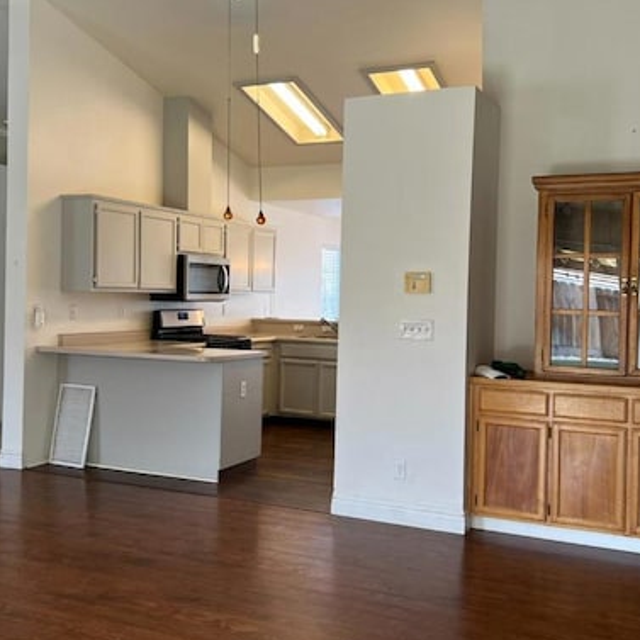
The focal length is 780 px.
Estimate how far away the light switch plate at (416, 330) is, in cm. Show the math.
Endpoints: (399, 330), (433, 330)
Actual size ≈ 19.6 cm
Size in pixels = 433 − 399 = 34 px
Depth = focal length × actual size ÷ size in pixels = 780 × 19.6 ÷ 34 = 449.6 cm
